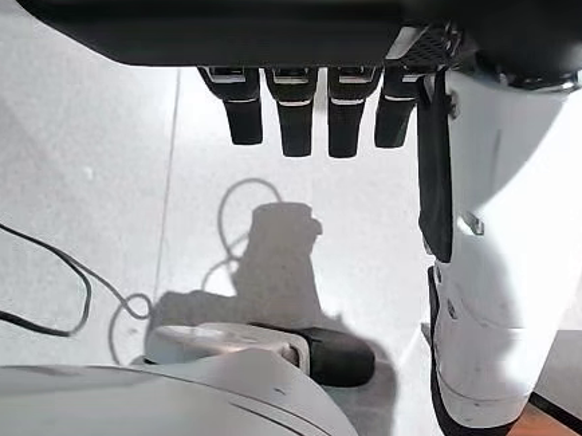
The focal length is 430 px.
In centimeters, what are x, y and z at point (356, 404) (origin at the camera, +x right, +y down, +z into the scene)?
(8.3, 23.4, 56.4)

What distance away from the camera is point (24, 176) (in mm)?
612

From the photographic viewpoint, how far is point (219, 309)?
584mm

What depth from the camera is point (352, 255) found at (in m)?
0.60

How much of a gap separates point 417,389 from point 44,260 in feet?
1.66

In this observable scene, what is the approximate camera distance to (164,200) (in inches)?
24.07

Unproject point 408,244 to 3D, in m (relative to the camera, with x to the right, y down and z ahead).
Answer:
(0.167, 0.038, 0.610)

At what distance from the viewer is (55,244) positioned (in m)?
0.59

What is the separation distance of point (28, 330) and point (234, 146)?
34.2cm

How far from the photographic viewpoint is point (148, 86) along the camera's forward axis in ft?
2.12

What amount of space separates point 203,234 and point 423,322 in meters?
0.32

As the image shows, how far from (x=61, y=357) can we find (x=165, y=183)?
0.805 ft

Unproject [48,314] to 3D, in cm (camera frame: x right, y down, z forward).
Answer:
(-29.8, 11.8, 57.7)

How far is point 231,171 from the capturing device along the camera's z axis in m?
0.62

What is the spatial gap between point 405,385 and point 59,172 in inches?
21.31

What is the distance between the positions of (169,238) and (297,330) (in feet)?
0.69

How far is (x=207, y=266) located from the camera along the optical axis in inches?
23.43

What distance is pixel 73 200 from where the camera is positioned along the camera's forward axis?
0.61 m
